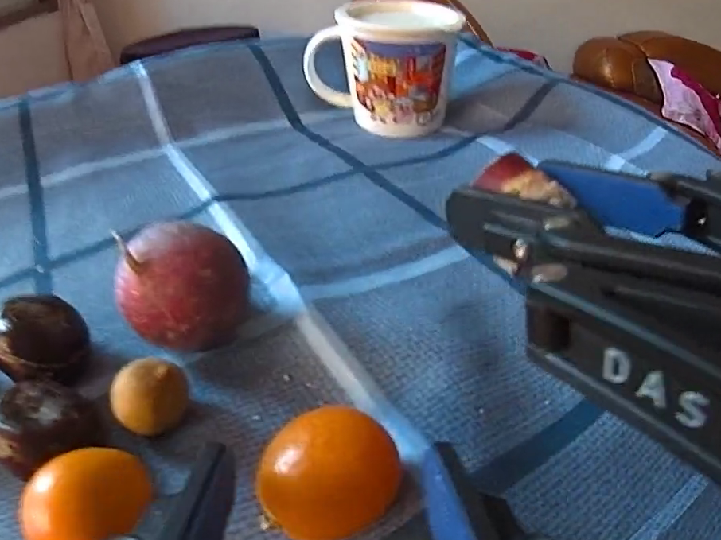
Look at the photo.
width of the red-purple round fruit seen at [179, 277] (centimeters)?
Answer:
4.9cm.
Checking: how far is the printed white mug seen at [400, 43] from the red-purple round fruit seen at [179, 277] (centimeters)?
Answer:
24.3cm.
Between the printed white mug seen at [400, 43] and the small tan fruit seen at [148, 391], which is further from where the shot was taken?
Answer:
The printed white mug.
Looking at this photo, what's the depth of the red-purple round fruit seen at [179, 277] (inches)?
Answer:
6.2in.
